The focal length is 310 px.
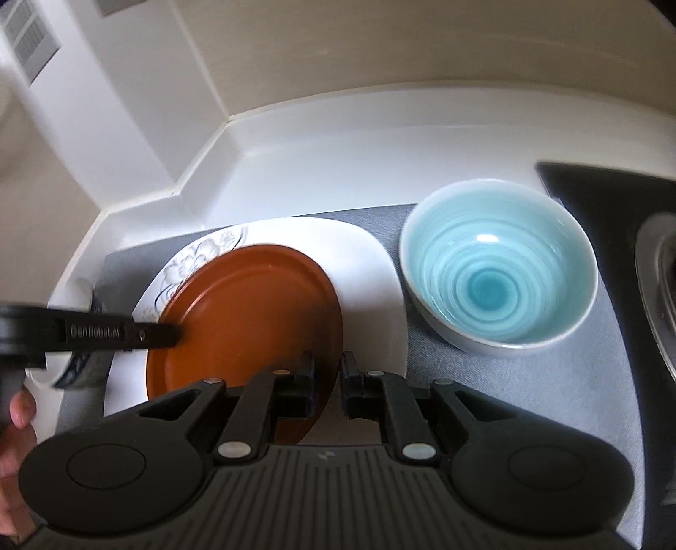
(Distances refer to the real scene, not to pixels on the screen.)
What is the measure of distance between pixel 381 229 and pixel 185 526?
23.3cm

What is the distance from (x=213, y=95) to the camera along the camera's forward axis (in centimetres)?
33.2

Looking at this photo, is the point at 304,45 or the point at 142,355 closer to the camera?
the point at 142,355

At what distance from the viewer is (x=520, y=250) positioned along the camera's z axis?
189 millimetres

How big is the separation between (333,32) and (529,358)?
1.146 ft

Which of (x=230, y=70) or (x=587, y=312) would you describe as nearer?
(x=587, y=312)

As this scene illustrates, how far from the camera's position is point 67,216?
11.02 inches

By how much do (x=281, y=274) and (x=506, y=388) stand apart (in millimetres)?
153

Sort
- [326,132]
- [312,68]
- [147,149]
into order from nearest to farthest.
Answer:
[147,149]
[312,68]
[326,132]

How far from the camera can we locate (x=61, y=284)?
0.885ft

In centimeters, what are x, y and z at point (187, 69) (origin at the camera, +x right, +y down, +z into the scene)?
(-16.3, -24.9, 28.0)

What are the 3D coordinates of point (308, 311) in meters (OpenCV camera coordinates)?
(-0.011, 0.016, 0.178)

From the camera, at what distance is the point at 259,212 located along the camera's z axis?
30.9 centimetres

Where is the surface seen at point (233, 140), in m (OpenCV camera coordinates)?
(-0.124, -0.187, 0.375)

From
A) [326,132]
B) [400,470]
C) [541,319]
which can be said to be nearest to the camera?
[400,470]

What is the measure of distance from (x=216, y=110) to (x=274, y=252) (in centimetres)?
27.4

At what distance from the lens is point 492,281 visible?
0.194m

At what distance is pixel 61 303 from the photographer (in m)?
0.248

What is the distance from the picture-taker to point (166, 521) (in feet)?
0.111

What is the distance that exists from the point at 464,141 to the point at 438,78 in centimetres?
8.2

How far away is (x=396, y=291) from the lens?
175 mm

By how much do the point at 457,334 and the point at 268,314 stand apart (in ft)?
0.355

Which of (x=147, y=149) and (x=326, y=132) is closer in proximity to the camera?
(x=147, y=149)
